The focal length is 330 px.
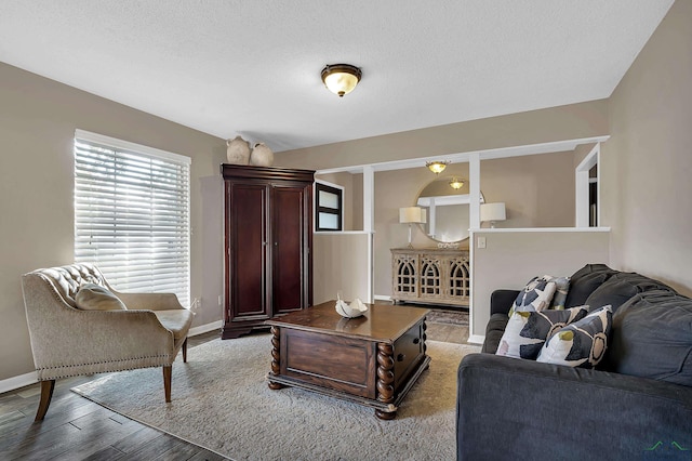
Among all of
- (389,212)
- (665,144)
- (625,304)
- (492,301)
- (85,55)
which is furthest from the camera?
(389,212)

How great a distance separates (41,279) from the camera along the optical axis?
6.84 feet

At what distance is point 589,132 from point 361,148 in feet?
7.89

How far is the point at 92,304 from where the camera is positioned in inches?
85.8

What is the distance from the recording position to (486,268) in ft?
11.6

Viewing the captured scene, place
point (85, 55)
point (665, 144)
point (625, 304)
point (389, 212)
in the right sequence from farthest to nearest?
point (389, 212) > point (85, 55) > point (665, 144) > point (625, 304)

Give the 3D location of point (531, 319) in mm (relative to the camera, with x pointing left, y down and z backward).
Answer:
(-820, 394, -1465)

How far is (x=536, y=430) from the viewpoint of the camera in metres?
1.16

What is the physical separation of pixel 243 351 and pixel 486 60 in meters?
3.27

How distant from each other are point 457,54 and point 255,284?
118 inches

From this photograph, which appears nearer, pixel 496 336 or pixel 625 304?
pixel 625 304

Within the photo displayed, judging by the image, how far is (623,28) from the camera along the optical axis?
2062 mm

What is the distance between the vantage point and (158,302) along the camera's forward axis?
2938 mm

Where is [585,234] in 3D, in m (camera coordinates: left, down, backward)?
(-2.27, 0.04, -3.13)

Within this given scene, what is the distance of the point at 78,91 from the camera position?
2.90m

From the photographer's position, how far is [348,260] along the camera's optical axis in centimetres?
450

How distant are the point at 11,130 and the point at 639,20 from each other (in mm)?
4346

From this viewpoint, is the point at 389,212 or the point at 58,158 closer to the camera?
the point at 58,158

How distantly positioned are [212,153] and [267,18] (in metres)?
2.53

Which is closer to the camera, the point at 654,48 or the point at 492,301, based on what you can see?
the point at 654,48

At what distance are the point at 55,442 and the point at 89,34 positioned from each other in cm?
244

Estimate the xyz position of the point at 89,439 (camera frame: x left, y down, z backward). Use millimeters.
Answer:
(1438, 1172, -1855)

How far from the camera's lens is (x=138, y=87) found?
2848 millimetres
